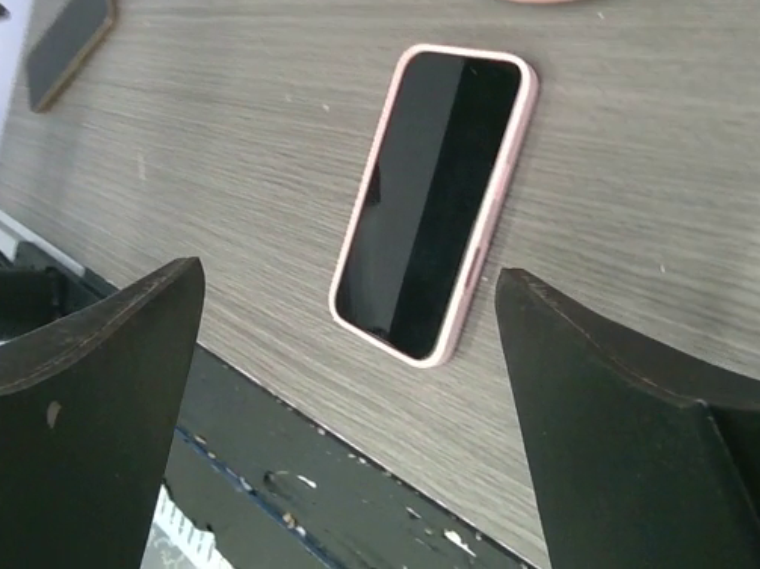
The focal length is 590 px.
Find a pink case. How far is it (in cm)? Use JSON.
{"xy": [467, 276], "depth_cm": 26.5}
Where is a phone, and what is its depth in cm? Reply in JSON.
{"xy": [457, 109], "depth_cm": 27.9}
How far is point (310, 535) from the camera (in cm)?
31.8
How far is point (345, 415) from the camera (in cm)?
31.3
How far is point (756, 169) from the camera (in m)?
0.210
